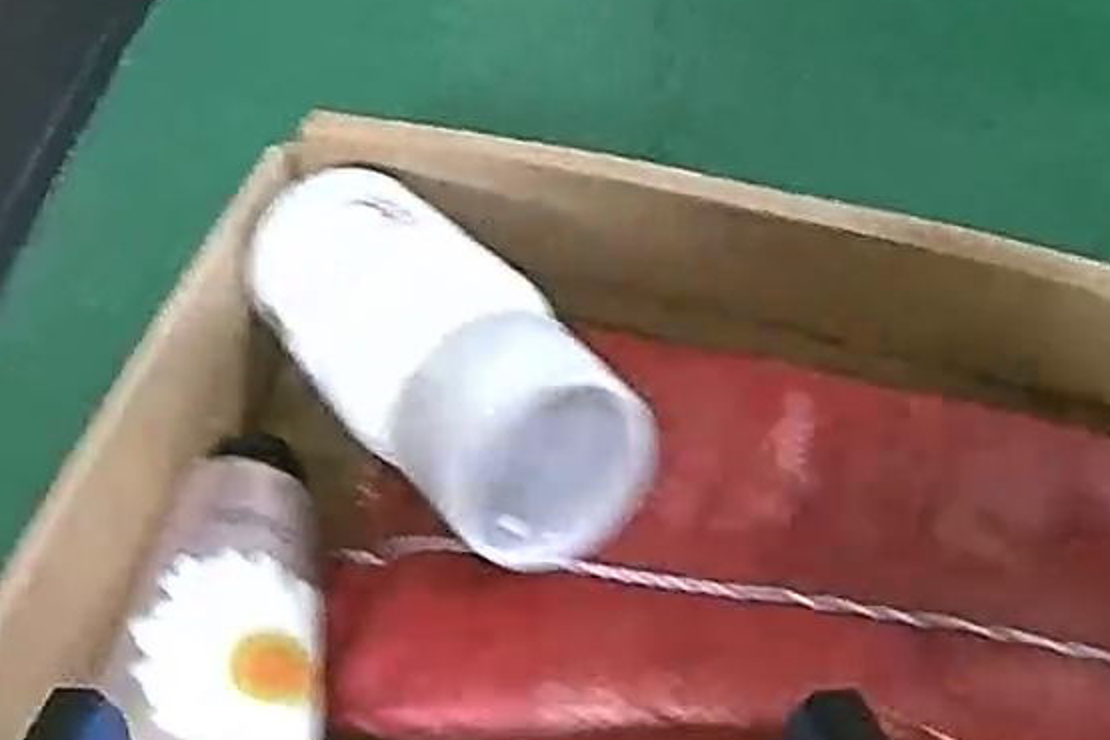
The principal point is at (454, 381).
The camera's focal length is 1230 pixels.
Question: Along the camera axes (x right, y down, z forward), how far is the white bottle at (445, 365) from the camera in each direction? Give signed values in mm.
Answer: [-2, -3, 163]

